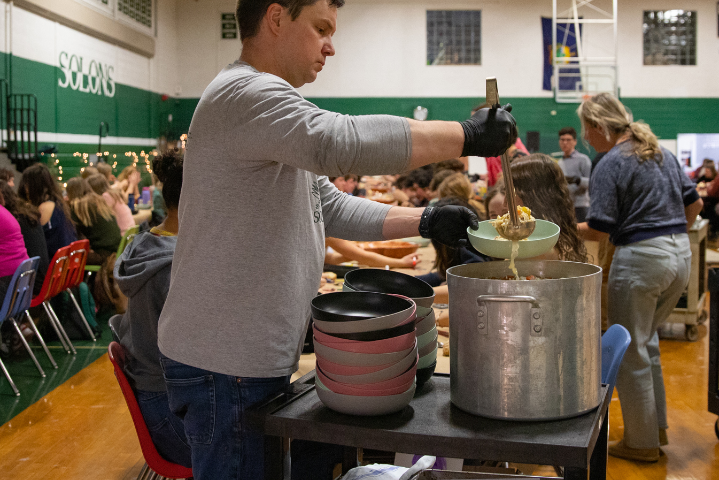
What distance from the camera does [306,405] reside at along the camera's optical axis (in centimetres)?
150

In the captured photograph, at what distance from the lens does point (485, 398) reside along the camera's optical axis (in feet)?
4.51

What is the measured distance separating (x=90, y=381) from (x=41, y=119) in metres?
8.05

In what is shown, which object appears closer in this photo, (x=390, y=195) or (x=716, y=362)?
(x=716, y=362)

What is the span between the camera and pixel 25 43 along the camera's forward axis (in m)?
11.4

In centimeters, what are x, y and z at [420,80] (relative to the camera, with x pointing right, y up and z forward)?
(153, 399, 1870)

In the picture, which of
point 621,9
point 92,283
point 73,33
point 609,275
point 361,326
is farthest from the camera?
point 621,9

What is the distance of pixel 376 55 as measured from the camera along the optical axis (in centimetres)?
1872

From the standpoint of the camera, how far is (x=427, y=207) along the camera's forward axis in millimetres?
1684

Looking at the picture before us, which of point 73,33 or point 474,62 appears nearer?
point 73,33

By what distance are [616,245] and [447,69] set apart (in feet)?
51.4

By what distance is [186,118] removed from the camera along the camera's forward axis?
63.2ft

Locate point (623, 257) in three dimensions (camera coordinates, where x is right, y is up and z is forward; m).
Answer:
(1.24, -0.08, 3.56)

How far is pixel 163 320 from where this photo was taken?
1.62 metres

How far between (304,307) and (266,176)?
0.30m

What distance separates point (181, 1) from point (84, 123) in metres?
6.74

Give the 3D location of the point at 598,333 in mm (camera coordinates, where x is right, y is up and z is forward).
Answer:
(434, -168, 1390)

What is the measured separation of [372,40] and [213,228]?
17877mm

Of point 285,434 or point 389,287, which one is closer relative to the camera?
point 285,434

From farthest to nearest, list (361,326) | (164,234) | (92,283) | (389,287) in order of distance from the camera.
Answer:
1. (92,283)
2. (164,234)
3. (389,287)
4. (361,326)

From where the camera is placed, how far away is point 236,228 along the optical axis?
4.98 feet

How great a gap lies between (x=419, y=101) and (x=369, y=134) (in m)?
17.9

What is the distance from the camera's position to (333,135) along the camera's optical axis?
4.37ft
